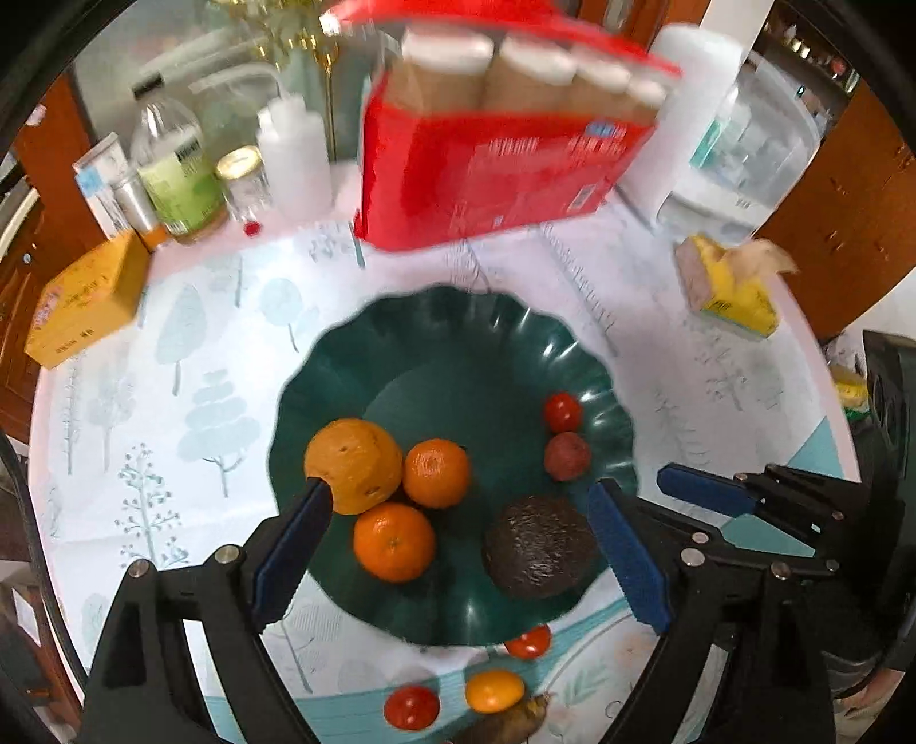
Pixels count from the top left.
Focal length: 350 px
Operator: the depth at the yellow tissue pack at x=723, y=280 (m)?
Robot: 0.28m
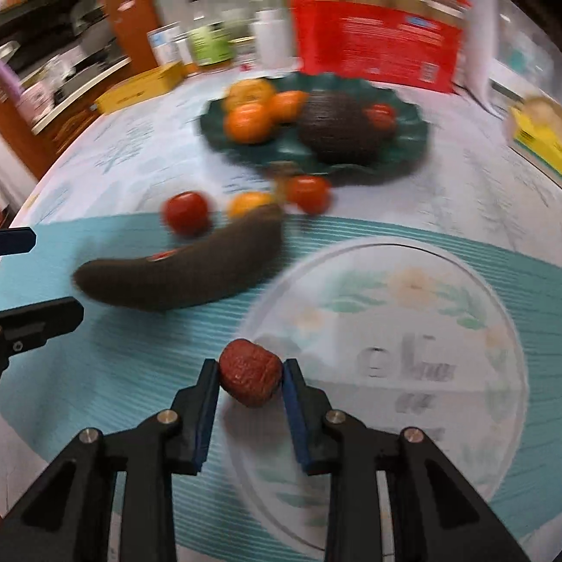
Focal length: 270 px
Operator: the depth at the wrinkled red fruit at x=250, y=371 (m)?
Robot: 0.11m
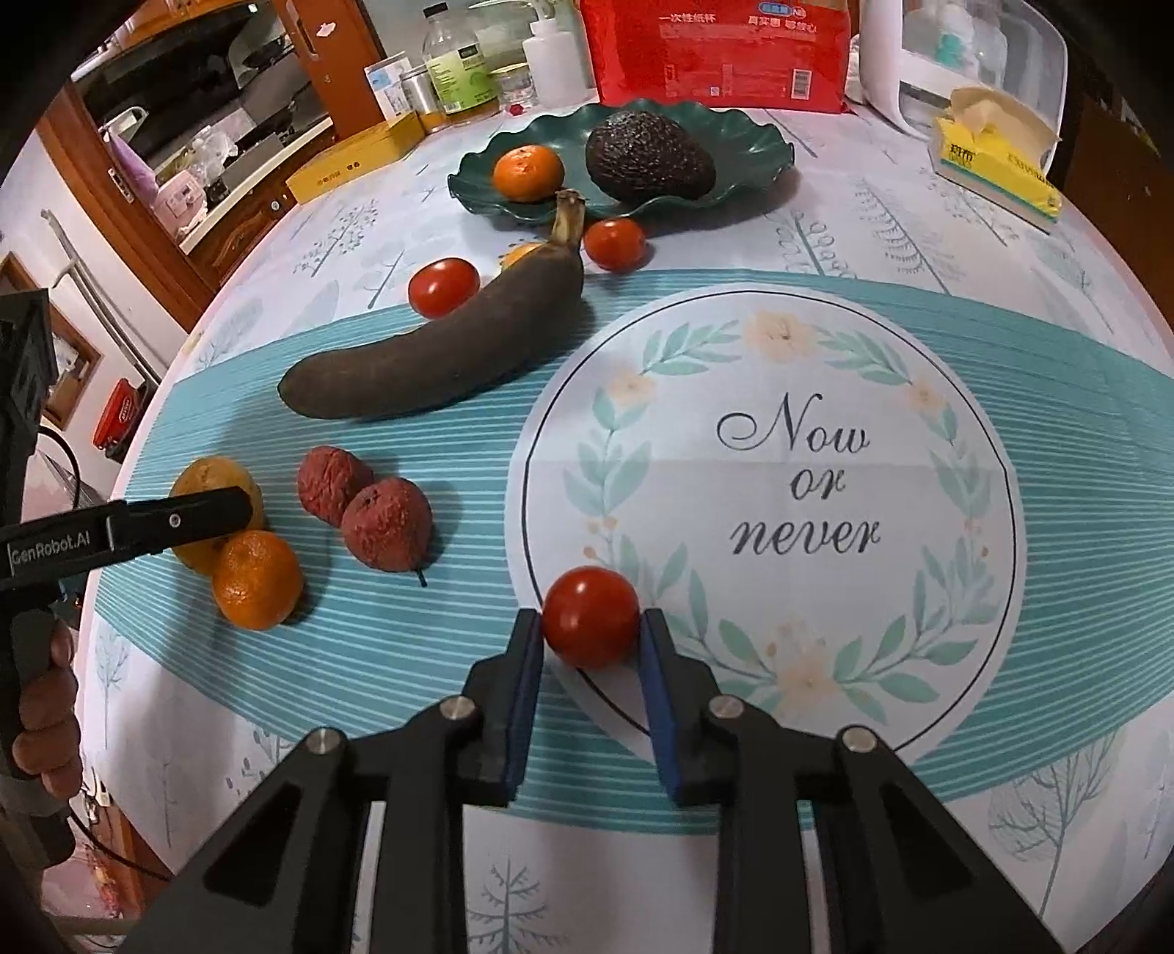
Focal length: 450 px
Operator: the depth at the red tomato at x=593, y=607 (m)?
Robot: 0.11m
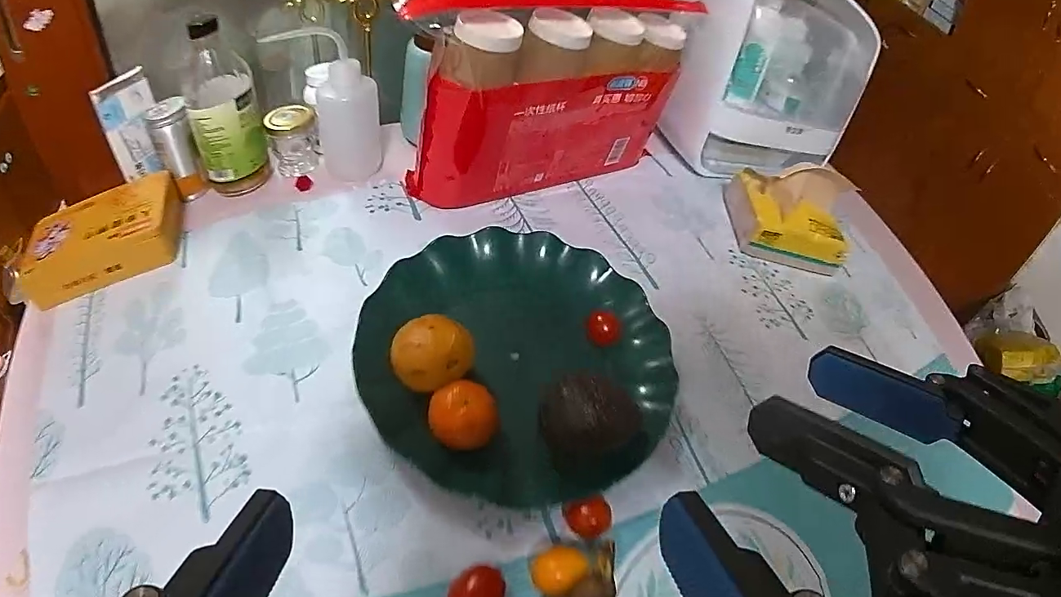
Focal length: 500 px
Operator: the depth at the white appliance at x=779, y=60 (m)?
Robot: 0.46m
